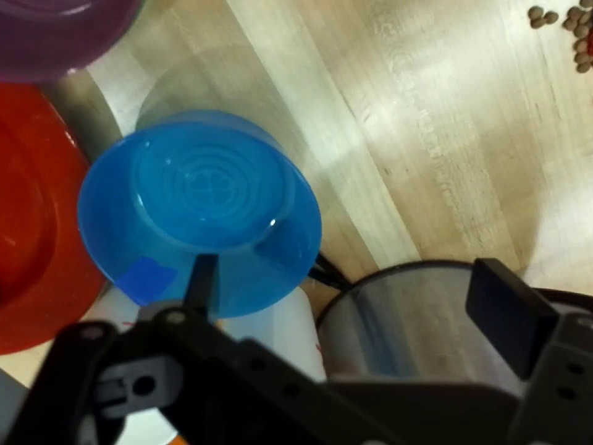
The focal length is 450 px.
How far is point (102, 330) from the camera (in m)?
0.10
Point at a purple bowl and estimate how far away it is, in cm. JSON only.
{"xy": [7, 41], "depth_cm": 18.7}
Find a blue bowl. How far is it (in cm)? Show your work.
Position in the image: (194, 190)
Opposite edges: (117, 286), (282, 154)
Size in the image = √((282 − 117)² + (286 − 154)²) = 211 px
True size ≈ 11.5 cm
Distance = focal length × true size ÷ size in the image = 450 × 11.5 ÷ 211 = 24.5 cm
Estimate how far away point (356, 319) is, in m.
0.29
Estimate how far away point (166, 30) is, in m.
0.22
